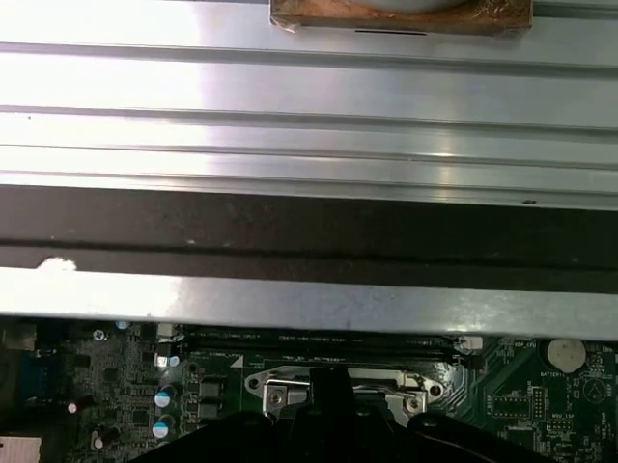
Which one is farther, camera-wise: the surface at (60, 42) or the surface at (519, 394)?
a. the surface at (60, 42)
b. the surface at (519, 394)
Answer: a.
Depth to the surface at (433, 111), please.
a. 13.1 cm
b. 43.0 cm
c. 23.7 cm
d. 7.2 cm
Answer: c.
depth from camera for the surface at (529, 358)
a. 10.4 cm
b. 20.0 cm
c. 38.4 cm
Answer: b.
Measure how far the surface at (433, 111) and the surface at (218, 340) are from each other.
a. 33.5 cm
b. 18.5 cm
c. 10.2 cm
Answer: b.
What's the camera's distance to the surface at (218, 340)?
a. 19.6 cm
b. 10.5 cm
c. 36.7 cm
Answer: a.
How far is the surface at (460, 367) from where the picture was taken?
a. 4.7 cm
b. 19.8 cm
c. 2.3 cm
d. 9.7 cm
Answer: b.
